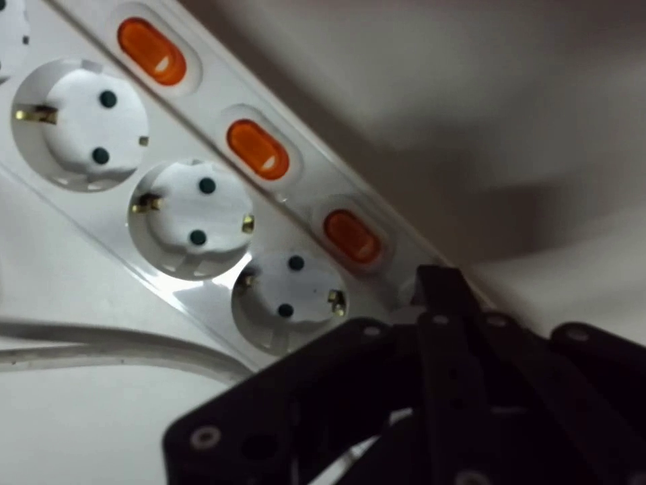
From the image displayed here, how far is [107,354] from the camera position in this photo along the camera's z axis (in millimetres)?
197

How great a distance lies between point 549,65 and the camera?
0.191 meters

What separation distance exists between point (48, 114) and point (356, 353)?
122 mm

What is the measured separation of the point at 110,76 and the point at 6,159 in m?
0.039

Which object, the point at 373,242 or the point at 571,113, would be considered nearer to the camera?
the point at 373,242

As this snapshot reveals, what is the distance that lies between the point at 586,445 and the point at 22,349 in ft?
0.628

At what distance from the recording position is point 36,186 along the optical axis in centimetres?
15.4

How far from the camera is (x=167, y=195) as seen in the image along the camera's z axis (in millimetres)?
167

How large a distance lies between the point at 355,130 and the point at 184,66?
0.234 feet

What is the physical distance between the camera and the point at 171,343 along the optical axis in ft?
0.684

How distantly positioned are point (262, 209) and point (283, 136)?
0.024 metres

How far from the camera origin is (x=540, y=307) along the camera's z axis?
0.214 m

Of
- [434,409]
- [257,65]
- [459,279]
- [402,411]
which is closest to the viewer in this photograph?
[434,409]

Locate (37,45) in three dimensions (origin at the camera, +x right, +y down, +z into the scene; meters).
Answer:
(-0.079, -0.055, 0.143)

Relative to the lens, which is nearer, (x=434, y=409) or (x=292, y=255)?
(x=434, y=409)

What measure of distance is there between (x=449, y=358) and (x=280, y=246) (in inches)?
2.95

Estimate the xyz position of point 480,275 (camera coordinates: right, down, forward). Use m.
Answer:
(0.068, 0.014, 0.209)

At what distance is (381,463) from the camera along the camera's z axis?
8.3 cm

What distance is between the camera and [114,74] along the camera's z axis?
0.488 ft

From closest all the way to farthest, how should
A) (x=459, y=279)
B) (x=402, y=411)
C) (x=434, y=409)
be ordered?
(x=434, y=409) → (x=402, y=411) → (x=459, y=279)

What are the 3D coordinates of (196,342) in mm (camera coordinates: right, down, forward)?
(-52, 42, 209)

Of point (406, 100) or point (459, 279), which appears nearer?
point (459, 279)

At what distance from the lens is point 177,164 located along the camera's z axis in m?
0.162
